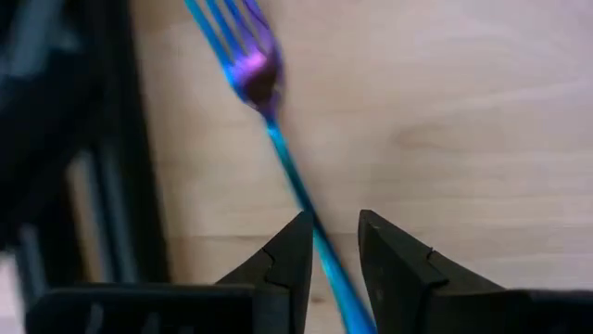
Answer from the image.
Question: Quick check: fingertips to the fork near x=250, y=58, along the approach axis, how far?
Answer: 1.4 inches

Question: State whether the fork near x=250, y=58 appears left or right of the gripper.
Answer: left

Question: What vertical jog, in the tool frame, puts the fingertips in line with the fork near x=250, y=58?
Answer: up by 2.2 inches

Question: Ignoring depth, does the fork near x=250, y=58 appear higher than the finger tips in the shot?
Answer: yes

